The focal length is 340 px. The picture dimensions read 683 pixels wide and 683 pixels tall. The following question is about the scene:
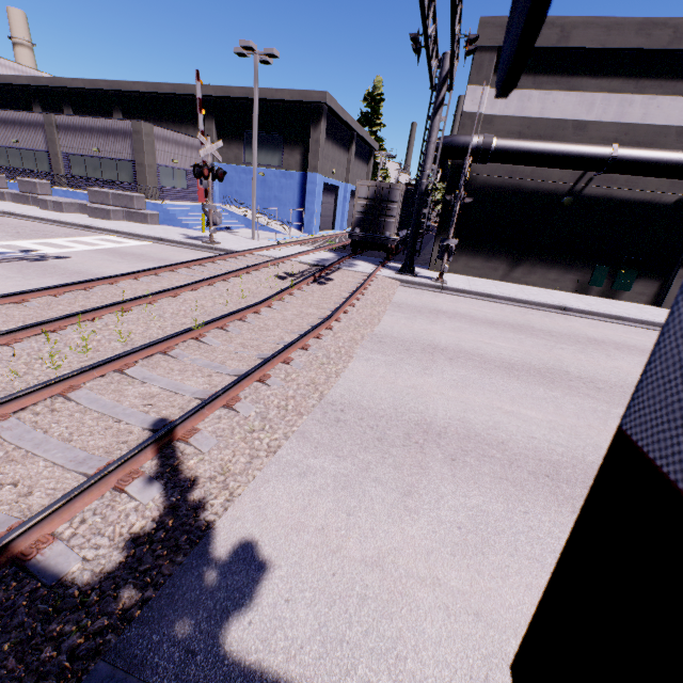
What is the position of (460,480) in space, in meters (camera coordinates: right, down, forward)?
(1.56, 1.82, 4.47)

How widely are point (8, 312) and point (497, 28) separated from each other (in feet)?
66.4

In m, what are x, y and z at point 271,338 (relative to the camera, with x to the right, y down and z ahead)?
(-1.60, -0.06, 7.81)

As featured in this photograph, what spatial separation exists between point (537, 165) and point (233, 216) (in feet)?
75.1

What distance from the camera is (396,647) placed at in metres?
2.69

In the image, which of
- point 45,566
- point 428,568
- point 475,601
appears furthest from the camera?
point 428,568

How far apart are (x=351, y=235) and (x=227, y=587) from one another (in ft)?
58.7

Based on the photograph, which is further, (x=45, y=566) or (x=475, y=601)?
(x=475, y=601)

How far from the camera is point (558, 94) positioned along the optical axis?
1503 cm

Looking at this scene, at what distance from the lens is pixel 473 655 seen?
270 cm

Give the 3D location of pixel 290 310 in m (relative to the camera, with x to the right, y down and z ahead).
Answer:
(-1.48, -0.92, 9.97)

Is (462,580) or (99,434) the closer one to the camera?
(462,580)

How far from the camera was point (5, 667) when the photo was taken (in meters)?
2.21

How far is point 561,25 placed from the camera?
14070mm

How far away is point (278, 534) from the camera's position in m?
3.47

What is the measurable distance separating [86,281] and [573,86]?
20.2 meters

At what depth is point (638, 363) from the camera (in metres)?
9.52

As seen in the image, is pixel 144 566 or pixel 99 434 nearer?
pixel 144 566

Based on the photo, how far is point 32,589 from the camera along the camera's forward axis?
2.58 meters

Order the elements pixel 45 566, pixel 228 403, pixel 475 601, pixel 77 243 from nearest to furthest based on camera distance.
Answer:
pixel 45 566
pixel 475 601
pixel 228 403
pixel 77 243

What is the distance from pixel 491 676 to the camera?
259 cm

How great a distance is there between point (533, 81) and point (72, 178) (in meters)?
31.8

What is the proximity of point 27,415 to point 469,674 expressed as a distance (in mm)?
5526
